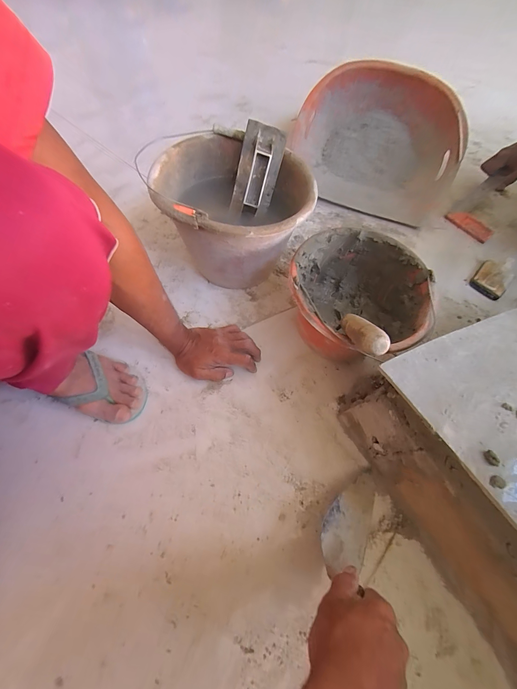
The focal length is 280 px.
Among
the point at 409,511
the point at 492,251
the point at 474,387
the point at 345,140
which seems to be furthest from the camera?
the point at 345,140

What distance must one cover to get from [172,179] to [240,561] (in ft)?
2.166

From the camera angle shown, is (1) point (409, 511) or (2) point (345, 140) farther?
(2) point (345, 140)

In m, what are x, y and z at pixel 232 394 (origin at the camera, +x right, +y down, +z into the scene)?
(-0.048, 0.093, 0.516)

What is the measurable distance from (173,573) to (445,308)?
2.372ft

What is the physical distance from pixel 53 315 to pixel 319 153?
89.4cm

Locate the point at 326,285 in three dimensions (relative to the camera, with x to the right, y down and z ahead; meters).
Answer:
(0.143, -0.122, 0.580)

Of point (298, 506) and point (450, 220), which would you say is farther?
point (450, 220)

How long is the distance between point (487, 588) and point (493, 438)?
21.1 cm

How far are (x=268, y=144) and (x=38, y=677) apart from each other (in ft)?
2.805

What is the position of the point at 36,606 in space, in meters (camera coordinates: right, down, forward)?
(-0.296, 0.350, 0.372)

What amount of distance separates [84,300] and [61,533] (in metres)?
0.417

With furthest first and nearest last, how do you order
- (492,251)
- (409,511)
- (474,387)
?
(492,251)
(409,511)
(474,387)

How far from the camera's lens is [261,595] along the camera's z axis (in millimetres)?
390

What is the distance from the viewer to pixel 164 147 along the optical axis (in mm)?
517

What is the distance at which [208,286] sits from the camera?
61.9 centimetres

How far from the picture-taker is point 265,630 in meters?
0.375

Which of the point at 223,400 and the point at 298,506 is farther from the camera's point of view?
the point at 223,400

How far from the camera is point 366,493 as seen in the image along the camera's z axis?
0.439 meters

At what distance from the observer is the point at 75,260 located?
0.563 feet

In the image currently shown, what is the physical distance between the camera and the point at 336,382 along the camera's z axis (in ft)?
1.761

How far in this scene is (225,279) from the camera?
0.582m

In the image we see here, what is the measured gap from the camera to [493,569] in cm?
32.2
